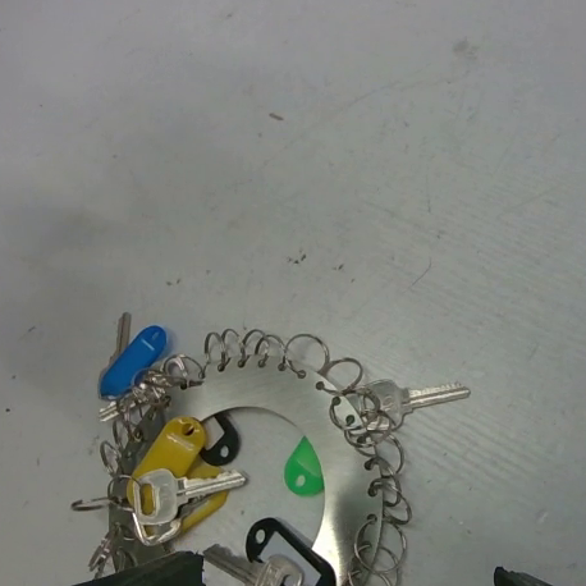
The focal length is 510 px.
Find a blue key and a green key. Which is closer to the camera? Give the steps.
Blue key: at (149, 344), depth ≈ 26.8 cm
Green key: at (302, 470), depth ≈ 23.4 cm
Depths: 23.4 < 26.8
Closer to the camera: green key
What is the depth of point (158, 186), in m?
0.323
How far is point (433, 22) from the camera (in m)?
0.294
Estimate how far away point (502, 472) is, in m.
0.210
